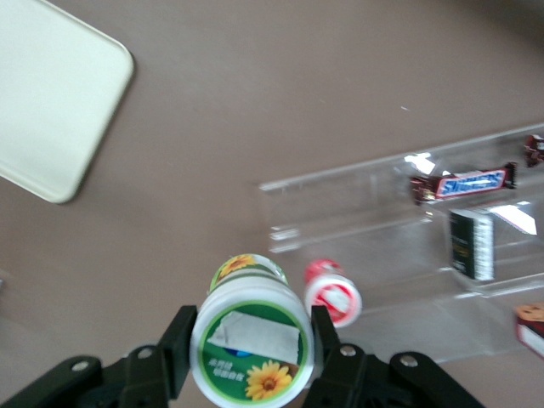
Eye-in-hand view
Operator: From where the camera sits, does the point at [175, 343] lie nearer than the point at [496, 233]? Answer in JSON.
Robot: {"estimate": true}
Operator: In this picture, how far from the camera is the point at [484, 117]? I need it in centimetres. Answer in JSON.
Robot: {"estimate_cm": 49.0}
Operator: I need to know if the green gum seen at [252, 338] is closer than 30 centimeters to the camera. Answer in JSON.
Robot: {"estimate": true}
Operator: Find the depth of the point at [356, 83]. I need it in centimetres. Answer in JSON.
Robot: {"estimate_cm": 48.9}
